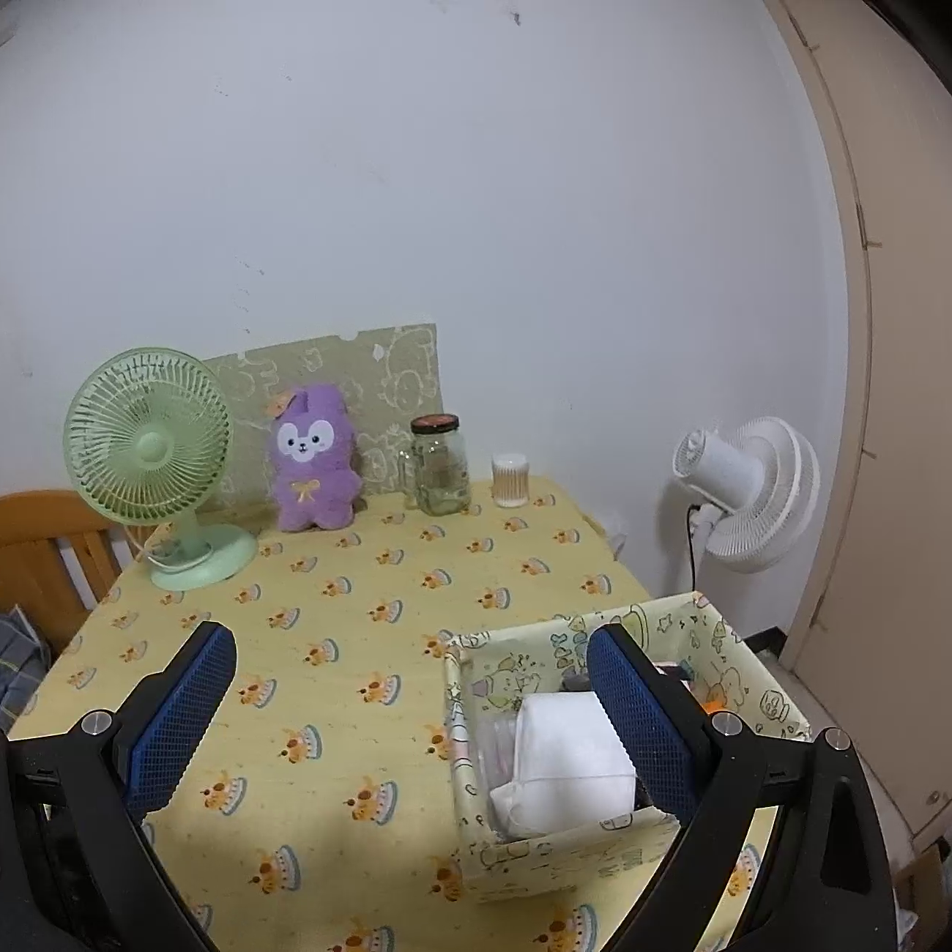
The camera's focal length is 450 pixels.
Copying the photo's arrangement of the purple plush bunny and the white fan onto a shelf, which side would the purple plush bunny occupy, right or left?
Left.
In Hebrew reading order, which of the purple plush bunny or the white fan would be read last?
The purple plush bunny.
